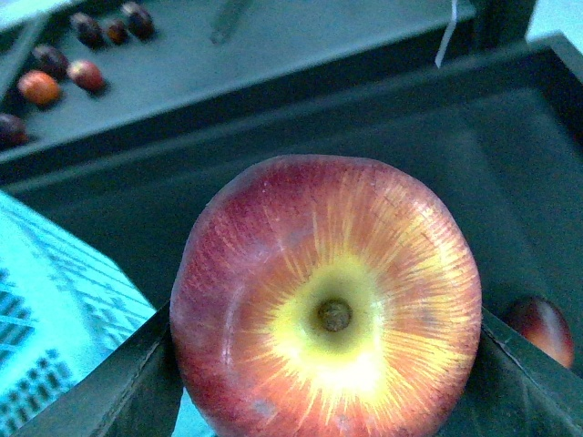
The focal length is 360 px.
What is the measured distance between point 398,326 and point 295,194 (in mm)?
32

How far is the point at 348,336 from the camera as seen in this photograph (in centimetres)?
7.1

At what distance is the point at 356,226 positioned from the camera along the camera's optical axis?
0.07m

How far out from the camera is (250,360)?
6.9cm

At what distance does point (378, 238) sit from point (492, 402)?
0.04m

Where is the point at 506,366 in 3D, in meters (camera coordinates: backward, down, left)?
(-0.072, 0.029, -0.043)

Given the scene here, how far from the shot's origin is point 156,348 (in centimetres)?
7.2

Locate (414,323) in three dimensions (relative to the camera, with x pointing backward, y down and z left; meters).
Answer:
(-0.068, 0.019, -0.023)

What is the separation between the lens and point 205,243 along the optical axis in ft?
0.23

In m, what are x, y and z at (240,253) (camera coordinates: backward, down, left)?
(-0.068, 0.006, 0.010)

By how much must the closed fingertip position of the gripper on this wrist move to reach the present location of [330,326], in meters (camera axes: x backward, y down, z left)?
(0.028, -0.002, 0.000)

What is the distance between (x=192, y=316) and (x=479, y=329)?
2.34 inches

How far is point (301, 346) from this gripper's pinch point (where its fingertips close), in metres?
0.03

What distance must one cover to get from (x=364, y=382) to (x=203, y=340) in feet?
0.10

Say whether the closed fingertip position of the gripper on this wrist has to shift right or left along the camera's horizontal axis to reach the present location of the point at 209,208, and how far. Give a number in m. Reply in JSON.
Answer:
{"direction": "left", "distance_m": 0.025}

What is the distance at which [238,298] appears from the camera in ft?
0.22

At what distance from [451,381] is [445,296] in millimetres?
17

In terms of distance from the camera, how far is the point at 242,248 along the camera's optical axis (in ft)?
0.22

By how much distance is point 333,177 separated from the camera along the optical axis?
0.231 feet

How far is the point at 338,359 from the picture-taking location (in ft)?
0.23
